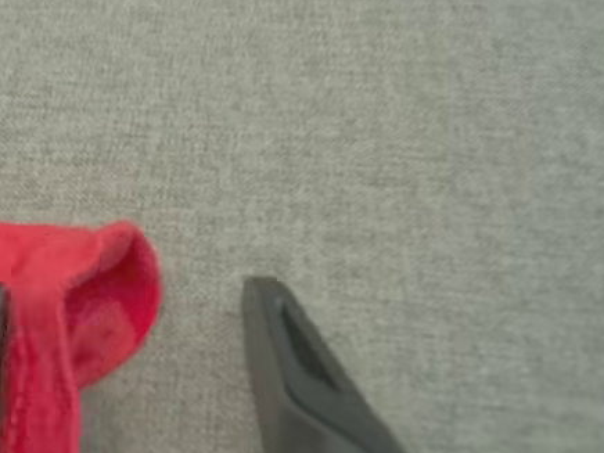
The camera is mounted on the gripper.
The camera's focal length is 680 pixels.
- Quick one: depth of point (161, 125) (cm)?
- 13.4 cm
- Depth estimate for point (112, 396), please. [cm]
- 9.9 cm
- How far away from the viewer does point (586, 377) sit (cm)?
- 11.3 cm
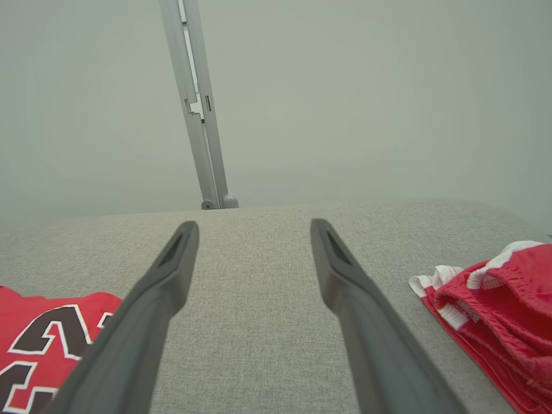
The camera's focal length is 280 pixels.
- Quick one: depth of point (282, 130) (cm)?
- 68.8 cm
- Depth estimate for point (102, 62), please. [cm]
- 60.4 cm
- How far away from the viewer does point (49, 315) sit (cm)?
- 20.7 cm
